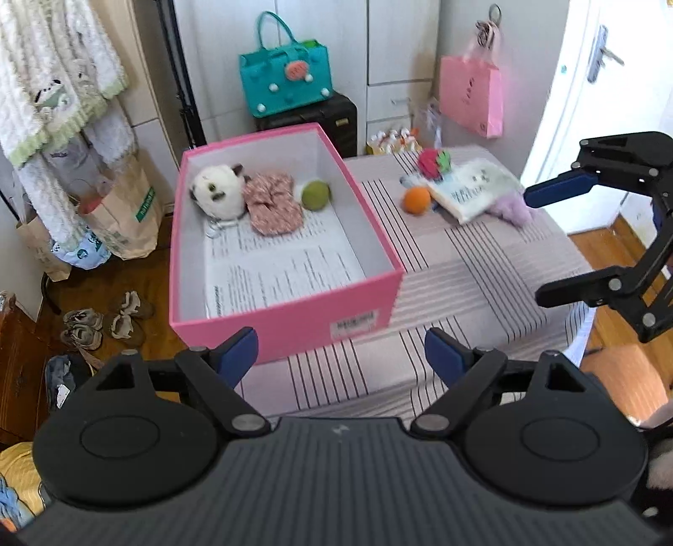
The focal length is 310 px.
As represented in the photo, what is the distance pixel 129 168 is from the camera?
3.145 feet

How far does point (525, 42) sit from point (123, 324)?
68.55 inches

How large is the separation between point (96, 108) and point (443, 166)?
102.9 centimetres

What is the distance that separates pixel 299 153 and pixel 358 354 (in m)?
0.30

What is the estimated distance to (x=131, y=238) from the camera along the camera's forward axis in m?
0.98

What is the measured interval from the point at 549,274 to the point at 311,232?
1.168 ft

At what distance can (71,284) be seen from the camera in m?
1.15

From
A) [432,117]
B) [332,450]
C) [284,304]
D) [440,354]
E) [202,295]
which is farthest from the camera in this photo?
[432,117]

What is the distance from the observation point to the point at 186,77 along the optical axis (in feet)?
2.31

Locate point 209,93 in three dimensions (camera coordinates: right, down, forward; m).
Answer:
(-0.472, -0.604, 0.959)

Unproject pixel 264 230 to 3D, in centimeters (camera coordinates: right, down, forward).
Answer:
(-9.9, -3.9, 41.3)

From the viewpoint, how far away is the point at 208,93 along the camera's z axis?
3.143 feet

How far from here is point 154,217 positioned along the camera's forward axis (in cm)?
107.8

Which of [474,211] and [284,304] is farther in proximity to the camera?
[474,211]

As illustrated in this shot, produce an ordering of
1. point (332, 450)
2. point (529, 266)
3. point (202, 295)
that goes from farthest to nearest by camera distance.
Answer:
point (529, 266) → point (202, 295) → point (332, 450)

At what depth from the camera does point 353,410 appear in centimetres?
29.2

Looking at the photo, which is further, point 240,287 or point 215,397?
point 240,287

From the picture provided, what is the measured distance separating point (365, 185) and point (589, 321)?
16.27 inches

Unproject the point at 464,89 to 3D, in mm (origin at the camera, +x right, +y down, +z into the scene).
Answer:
(470, -636, 983)

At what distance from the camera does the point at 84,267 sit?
980mm

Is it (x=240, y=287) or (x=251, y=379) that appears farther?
(x=240, y=287)

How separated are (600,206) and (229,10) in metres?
1.85

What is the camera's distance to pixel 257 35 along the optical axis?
865 millimetres
